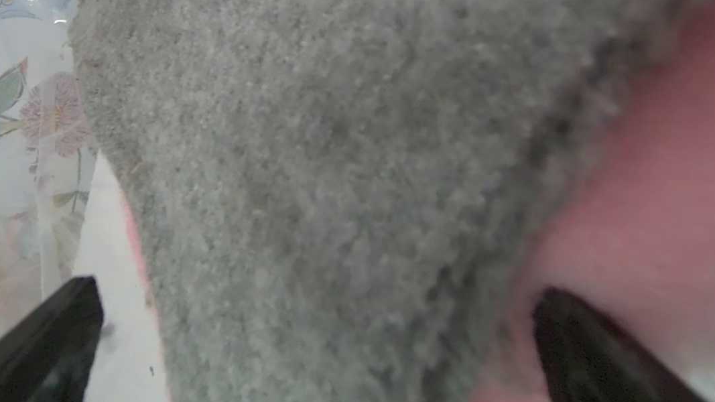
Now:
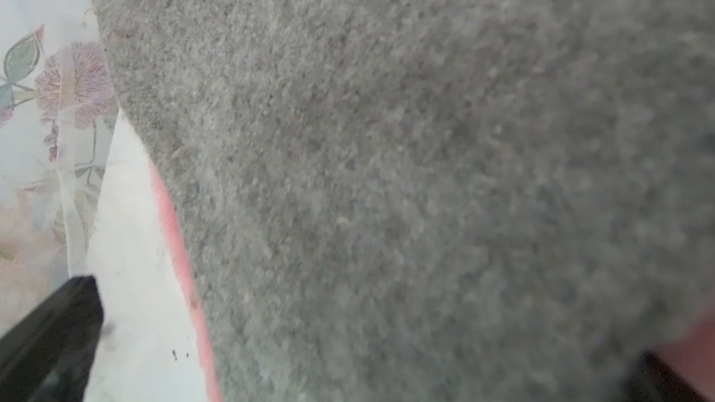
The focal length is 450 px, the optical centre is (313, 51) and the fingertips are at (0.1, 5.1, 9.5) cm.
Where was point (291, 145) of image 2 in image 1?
[222, 153]
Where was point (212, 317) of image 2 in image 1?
[163, 312]
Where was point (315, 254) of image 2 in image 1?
[240, 244]
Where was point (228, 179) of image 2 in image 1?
[176, 187]
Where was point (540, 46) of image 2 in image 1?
[388, 59]
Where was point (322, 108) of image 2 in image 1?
[245, 119]
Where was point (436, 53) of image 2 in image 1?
[322, 68]
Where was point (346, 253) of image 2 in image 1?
[261, 240]
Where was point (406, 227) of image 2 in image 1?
[302, 212]
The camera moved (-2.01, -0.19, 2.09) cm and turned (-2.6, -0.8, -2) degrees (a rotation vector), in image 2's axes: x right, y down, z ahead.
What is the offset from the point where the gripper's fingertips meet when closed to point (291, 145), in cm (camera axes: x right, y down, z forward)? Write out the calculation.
Match in image 1: (222, 153)
Lens distortion: small
Corrected for the turn = (222, 153) rotated by (2.6, 0.8, 2) degrees = (226, 128)
Disparity in x = 226 - 291 = -65 px
Pixels from centre = 226 - 313 = -87 px
Depth = (focal length * move right - pixels from centre * move ahead) / disparity = (450 * (-2.01) - (-87) * 2.09) / (-65) = (-904.5 - (-181.83)) / (-65) = -722.67 / (-65) = 11.1 cm
Right of the camera = (x - centre x) * depth / focal length = (291 - 313) * 11.1 / 450 = -0.5 cm
Down from the camera = (y - centre y) * depth / focal length = (145 - 51) * 11.1 / 450 = 2.3 cm
Offset = (right, down, depth) - fingertips = (-0.5, 2.3, 11.1) - (0.1, 5.1, 9.5) = (-0.6, -2.8, 1.6) cm
If I closed now, would that point be between the fingertips? no
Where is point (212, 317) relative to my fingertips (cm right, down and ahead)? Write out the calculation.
Match in image 1: (163, 312)
Lens distortion: small
Corrected for the turn = (163, 312) rotated by (2.6, 0.8, 2) degrees = (165, 279)
Disparity in x = 165 - 212 = -47 px
Pixels from centre = 165 - 313 = -148 px
Depth = (focal length * move right - pixels from centre * move ahead) / disparity = (450 * (-2.01) - (-148) * 2.09) / (-47) = (-904.5 - (-309.32)) / (-47) = -595.18 / (-47) = 12.7 cm
Right of the camera ≈ -2.9 cm
Down from the camera ≈ 7.0 cm
Offset = (right, down, depth) - fingertips = (-2.9, 7.0, 12.7) - (0.1, 5.1, 9.5) = (-3.0, 1.9, 3.2) cm
If I closed now, would that point be between the fingertips? no
